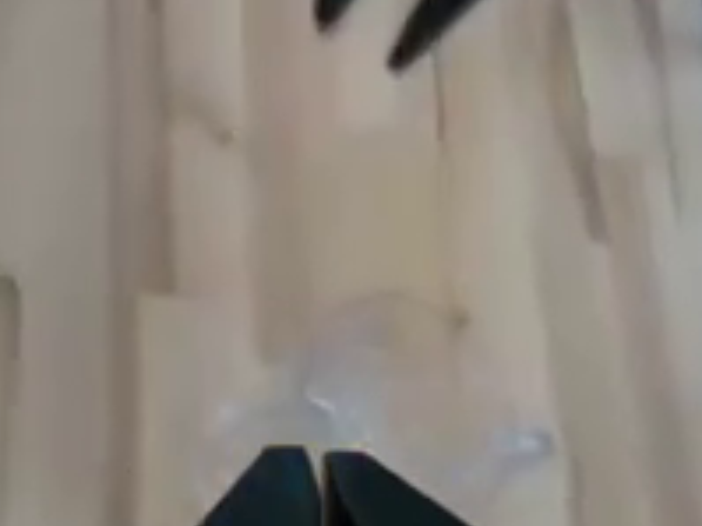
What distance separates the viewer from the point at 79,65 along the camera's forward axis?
1.412ft

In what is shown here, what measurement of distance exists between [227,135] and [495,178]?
128 millimetres

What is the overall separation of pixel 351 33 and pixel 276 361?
0.163 meters

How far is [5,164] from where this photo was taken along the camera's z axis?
398mm

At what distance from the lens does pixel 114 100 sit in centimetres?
43.2

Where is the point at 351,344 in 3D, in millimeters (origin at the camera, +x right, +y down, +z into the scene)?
(-1, 31, 440)

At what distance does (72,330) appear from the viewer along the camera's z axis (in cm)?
38.6

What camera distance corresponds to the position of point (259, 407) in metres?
0.409

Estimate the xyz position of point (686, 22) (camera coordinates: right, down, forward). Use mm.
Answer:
(173, -125, 627)

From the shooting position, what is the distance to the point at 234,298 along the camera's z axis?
1.385 feet

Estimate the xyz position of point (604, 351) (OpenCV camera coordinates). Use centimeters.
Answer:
(10.6, 3.8, 50.4)

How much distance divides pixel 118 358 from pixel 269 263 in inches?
2.97

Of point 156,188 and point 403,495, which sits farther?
point 156,188

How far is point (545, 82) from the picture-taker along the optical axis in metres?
0.554

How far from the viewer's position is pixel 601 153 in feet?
1.816

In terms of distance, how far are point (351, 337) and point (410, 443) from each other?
46 mm

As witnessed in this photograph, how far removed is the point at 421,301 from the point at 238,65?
0.398 feet

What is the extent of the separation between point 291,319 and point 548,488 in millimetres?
124

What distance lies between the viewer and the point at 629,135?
0.568 metres
